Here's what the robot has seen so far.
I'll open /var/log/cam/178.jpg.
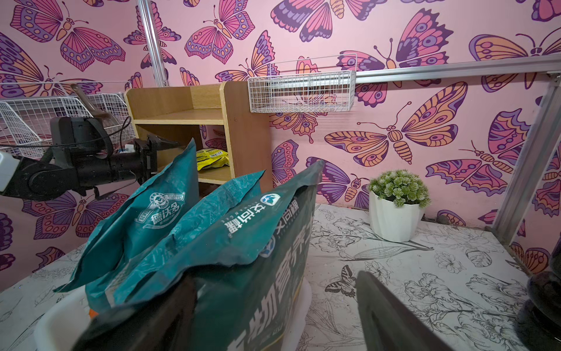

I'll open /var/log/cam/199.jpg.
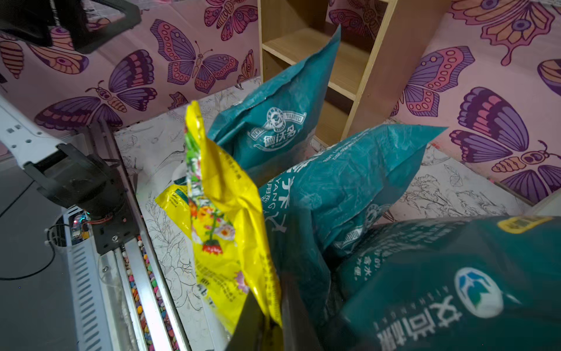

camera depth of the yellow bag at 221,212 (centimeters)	8
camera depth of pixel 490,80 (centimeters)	44
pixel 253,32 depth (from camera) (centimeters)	73
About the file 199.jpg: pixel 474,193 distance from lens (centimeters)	47
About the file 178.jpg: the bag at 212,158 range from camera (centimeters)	58
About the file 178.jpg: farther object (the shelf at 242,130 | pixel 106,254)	shelf at 242,130
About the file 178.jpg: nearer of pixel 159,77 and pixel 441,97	pixel 441,97
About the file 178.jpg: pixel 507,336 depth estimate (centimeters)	33
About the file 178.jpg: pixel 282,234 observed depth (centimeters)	16
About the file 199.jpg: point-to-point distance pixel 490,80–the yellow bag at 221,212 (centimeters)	66
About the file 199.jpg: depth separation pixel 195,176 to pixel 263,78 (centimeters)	51
